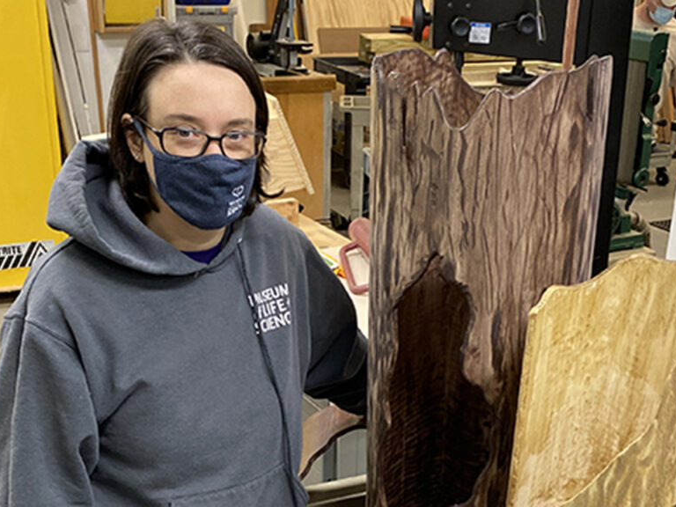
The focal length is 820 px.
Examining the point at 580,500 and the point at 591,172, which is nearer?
the point at 580,500

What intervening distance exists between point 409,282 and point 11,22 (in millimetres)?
3048

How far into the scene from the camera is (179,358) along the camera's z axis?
1.17 meters

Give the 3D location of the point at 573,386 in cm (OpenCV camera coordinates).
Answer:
(30, 17, 104)

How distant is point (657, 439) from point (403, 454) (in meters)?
0.55

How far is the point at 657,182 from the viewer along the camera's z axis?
6.27 meters

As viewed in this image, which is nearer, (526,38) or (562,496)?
(562,496)

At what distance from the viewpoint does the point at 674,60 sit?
4488 millimetres

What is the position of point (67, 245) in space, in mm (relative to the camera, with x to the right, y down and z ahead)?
(-373, -12, 1152)

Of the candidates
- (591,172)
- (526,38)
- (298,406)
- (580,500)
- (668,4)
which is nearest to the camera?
(580,500)

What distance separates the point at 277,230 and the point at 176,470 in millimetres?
409

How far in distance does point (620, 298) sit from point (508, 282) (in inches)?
5.9

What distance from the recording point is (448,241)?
42.4 inches

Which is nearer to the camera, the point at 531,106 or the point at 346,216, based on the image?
the point at 531,106

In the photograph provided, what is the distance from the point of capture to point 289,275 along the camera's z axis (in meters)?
1.33

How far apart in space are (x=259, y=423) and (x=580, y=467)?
47 centimetres

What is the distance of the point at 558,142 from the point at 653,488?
0.43 m

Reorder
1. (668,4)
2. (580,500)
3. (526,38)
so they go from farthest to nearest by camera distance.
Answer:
1. (668,4)
2. (526,38)
3. (580,500)

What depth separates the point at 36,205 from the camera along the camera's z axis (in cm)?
389

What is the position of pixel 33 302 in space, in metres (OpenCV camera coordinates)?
(-0.40, 0.06, 1.09)

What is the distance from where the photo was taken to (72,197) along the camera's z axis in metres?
1.13

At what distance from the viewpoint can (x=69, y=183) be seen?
1.16 meters

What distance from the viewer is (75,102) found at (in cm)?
424
